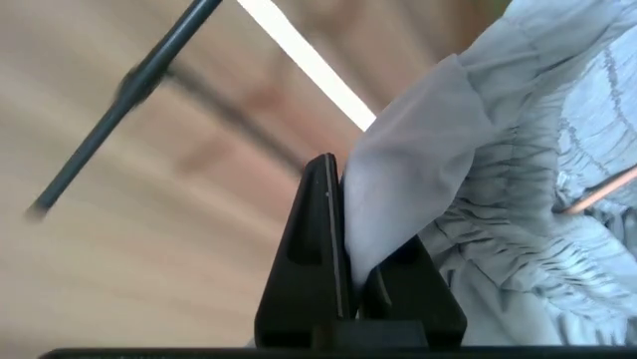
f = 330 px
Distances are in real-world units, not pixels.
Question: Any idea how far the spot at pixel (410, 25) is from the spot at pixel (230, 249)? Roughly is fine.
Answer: approximately 80 centimetres

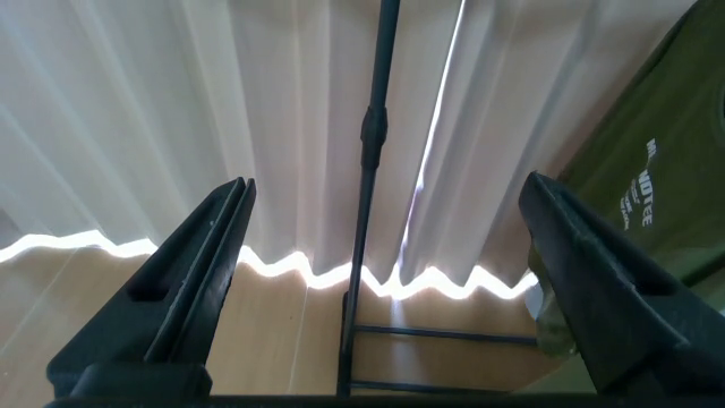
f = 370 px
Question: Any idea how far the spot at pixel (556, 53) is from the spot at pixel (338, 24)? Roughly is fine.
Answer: approximately 39 centimetres

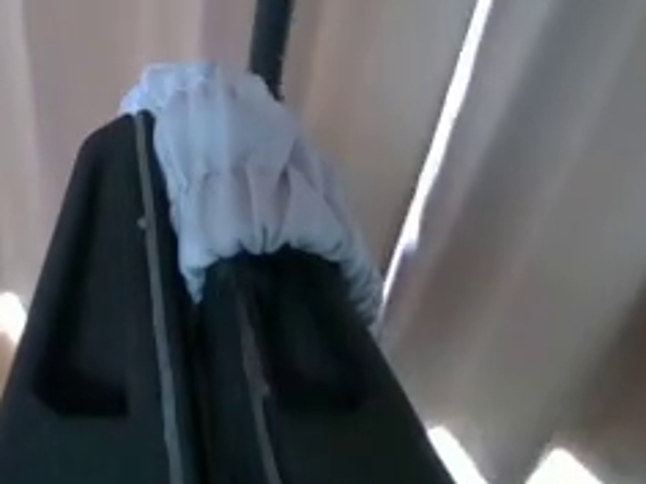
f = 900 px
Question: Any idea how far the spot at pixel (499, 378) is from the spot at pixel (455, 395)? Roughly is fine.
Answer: approximately 6 centimetres

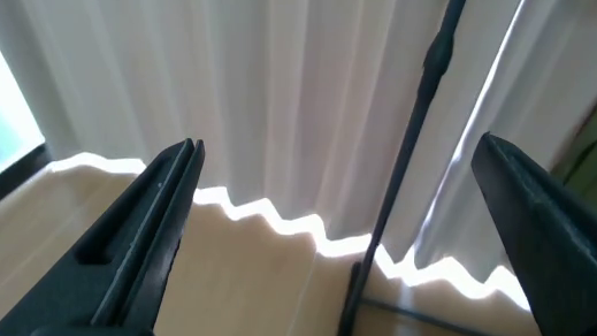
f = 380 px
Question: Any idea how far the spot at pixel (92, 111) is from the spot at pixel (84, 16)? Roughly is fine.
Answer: approximately 38 centimetres

